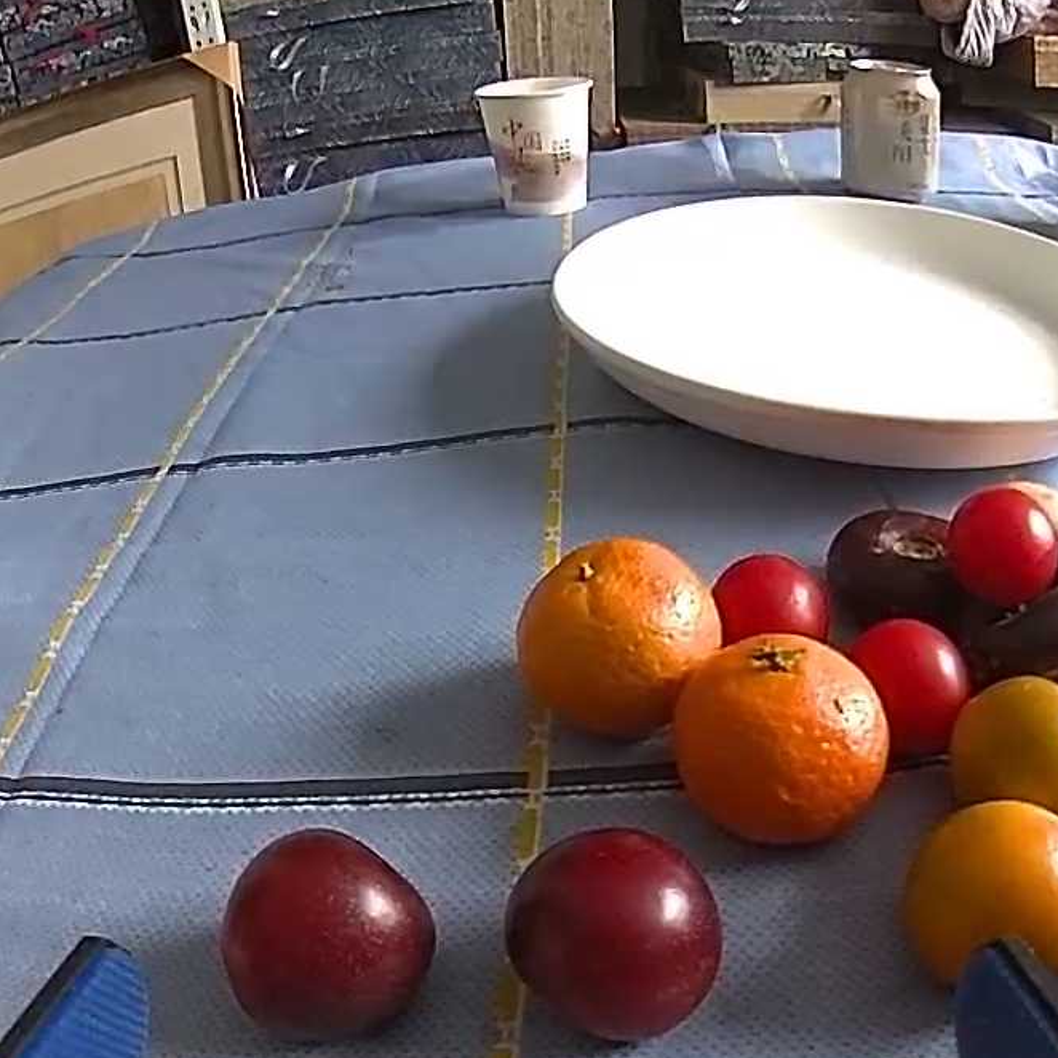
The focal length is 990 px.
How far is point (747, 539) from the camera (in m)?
0.287
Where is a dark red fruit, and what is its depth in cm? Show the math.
Position in the image: (609, 916)
Opposite edges: (529, 865), (703, 996)
Apparent span = sqrt((703 - 529)^2 + (996 - 865)^2) = 218 px
Actual span ≈ 3.8 cm
Depth = focal length * actual span / apparent span = 990 * 3.8 / 218 = 17.3 cm
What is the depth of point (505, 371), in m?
0.389
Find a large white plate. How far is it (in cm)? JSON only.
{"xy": [867, 331], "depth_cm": 37.9}
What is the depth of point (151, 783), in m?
0.238
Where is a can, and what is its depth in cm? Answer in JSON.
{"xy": [894, 107], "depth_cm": 50.4}
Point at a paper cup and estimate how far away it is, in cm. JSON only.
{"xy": [529, 115], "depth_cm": 51.7}
